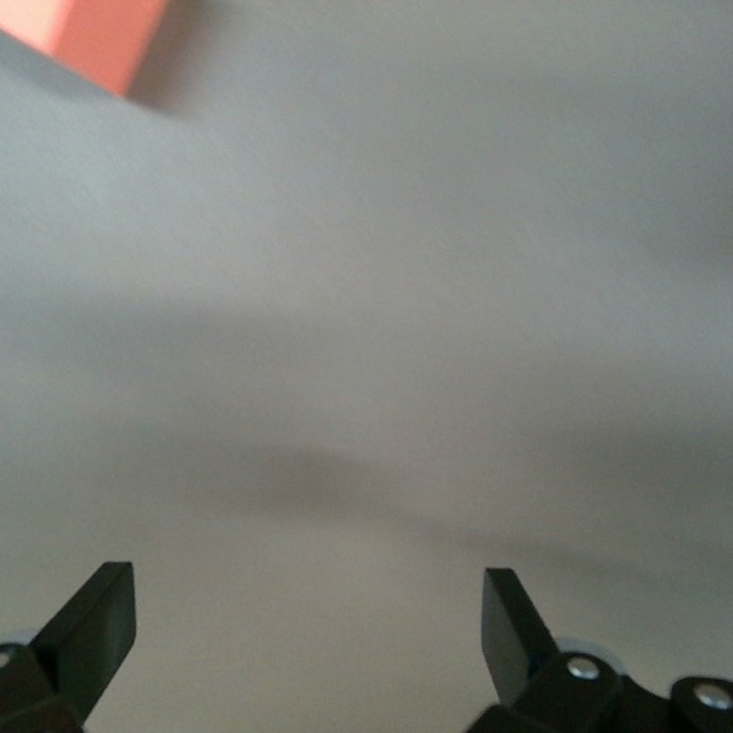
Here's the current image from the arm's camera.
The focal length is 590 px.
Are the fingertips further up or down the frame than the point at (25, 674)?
Up.

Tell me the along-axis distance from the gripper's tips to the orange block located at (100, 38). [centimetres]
11.9 centimetres.

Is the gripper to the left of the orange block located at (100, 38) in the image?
No.

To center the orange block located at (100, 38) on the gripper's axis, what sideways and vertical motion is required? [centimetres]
Left 10.2 centimetres, up 20.4 centimetres.

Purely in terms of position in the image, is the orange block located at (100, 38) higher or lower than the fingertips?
Higher.

